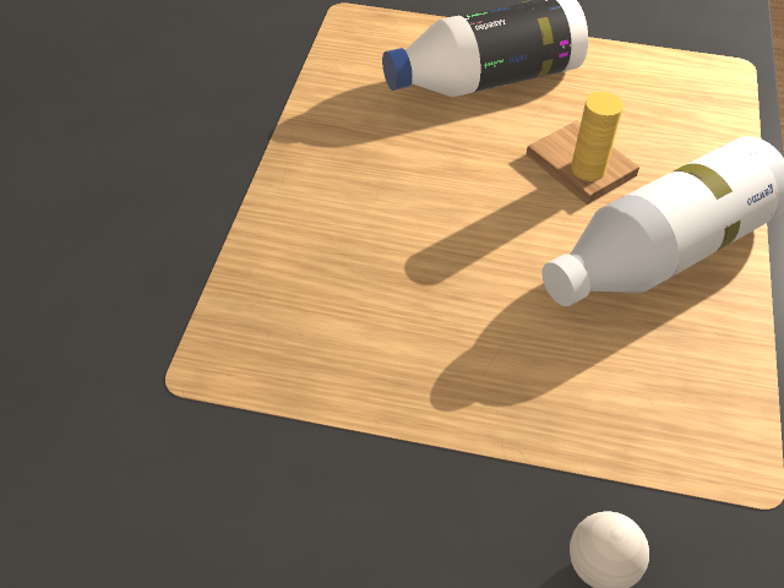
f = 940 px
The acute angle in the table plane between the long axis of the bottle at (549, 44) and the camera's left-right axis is 21°.
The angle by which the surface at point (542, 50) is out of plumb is 19°.
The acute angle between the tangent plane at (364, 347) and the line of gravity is 90°.
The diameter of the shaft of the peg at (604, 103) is 2.5 centimeters.
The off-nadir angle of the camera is 40°.
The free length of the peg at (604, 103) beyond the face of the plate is 6.0 centimeters.
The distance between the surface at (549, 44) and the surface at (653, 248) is 22.3 centimeters.
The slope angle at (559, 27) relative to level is 42°.
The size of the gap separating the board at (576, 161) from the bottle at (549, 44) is 5.2 centimeters.
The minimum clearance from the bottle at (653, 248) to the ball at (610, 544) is 13.8 centimeters.
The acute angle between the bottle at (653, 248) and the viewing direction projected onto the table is 54°.
